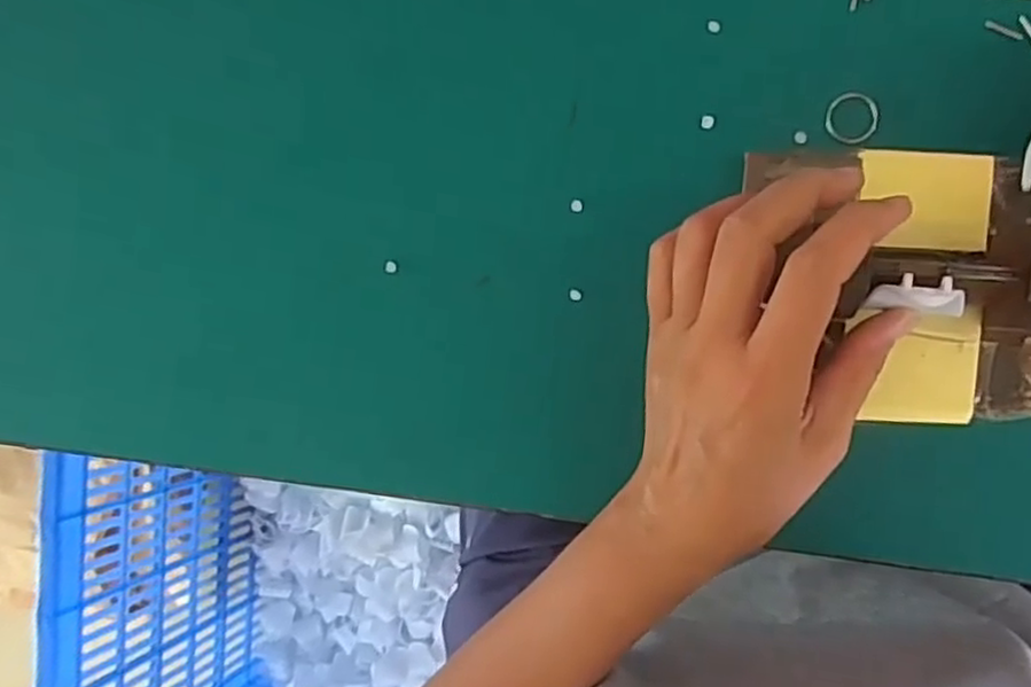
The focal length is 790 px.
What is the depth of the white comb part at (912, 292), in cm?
28.0
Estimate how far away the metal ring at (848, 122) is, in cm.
32.9
